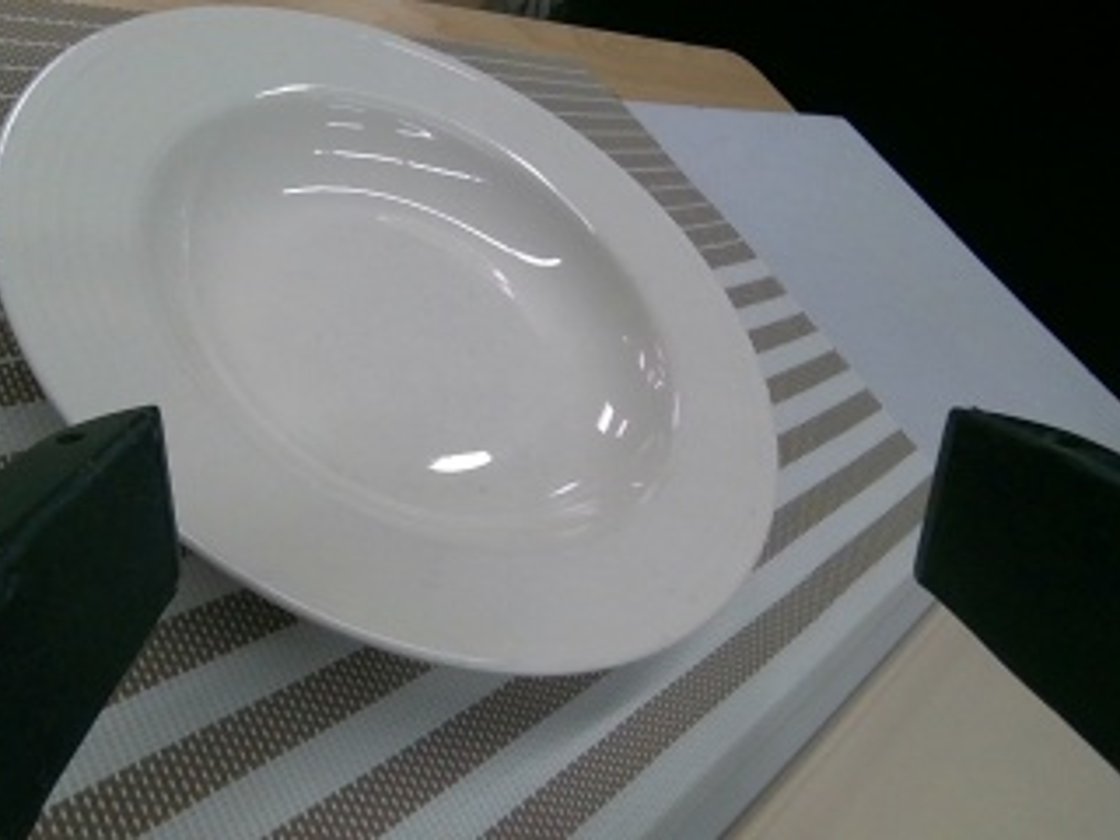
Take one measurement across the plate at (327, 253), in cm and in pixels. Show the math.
True span ≈ 19.9 cm
Edges: (5, 123), (756, 552)
Span in the image = √((756 − 5)² + (552 − 123)²) = 865 px
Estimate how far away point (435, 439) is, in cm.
20.7
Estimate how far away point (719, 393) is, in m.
0.232
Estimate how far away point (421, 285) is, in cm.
23.7
